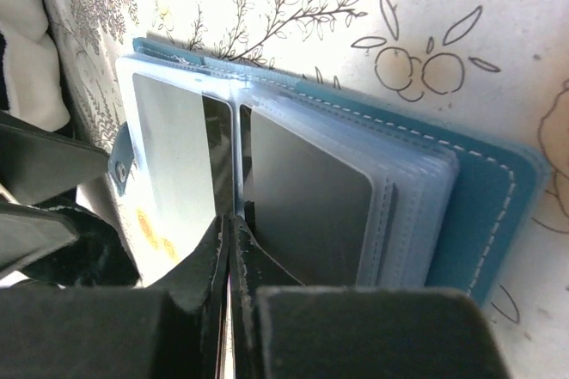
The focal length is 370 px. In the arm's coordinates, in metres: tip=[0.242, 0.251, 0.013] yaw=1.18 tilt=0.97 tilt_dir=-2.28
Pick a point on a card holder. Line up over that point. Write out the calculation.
Card holder: pixel (499, 208)
Going straight down, the gripper lands at: (249, 213)
Error right in the picture ≈ 0.078 m
Error up in the picture ≈ 0.055 m
Picture right, in the arm's axes = (cos(yaw), sin(yaw)) = (cos(1.18), sin(1.18)) = (0.381, 0.925)
Picture up, in the arm's axes = (-sin(yaw), cos(yaw)) = (-0.925, 0.381)
Move = error right × picture right + error up × picture up = 0.078 × (0.381, 0.925) + 0.055 × (-0.925, 0.381) = (-0.021, 0.093) m
New position = tip + move = (0.242, 0.251) + (-0.021, 0.093) = (0.221, 0.344) m
Length of the move = √((-0.021)² + 0.093²) = 0.095 m
Lined up to begin with (within 0.02 m)? 0.095 ≥ 0.02, so no
